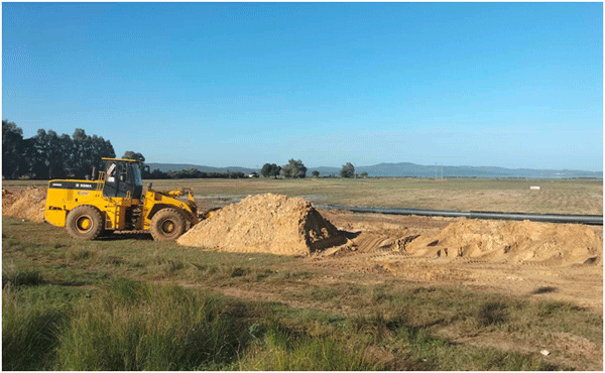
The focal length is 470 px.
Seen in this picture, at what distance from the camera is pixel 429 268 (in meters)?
12.7

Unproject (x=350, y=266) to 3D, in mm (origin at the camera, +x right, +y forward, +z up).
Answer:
(1345, 13164, -2251)

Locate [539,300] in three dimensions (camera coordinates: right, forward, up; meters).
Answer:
(4.75, 9.38, -2.29)

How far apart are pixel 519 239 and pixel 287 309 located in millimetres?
9059

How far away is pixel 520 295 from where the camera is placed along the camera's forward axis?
1003cm

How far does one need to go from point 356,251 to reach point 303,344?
9.43m

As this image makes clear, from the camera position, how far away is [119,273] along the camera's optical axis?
11742mm

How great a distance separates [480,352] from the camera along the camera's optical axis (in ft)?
21.6

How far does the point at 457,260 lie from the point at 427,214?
11.9 metres

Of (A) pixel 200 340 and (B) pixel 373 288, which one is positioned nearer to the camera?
(A) pixel 200 340

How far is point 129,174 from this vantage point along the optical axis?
17.2 meters

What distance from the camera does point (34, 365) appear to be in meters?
5.98

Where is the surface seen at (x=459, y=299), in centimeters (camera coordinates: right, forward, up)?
(317, 949, -230)

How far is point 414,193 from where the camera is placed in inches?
1962

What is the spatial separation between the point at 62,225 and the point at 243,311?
471 inches

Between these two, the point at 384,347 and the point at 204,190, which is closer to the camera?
the point at 384,347

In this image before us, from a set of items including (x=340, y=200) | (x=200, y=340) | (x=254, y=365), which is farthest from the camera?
(x=340, y=200)

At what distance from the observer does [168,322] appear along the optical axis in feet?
21.1

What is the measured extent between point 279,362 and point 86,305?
3743 mm

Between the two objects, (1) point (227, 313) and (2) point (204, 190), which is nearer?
(1) point (227, 313)

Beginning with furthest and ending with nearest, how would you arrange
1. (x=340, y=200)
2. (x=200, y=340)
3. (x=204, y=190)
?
(x=204, y=190), (x=340, y=200), (x=200, y=340)

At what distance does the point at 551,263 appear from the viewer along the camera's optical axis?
12.9m

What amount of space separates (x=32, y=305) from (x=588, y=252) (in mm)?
13462
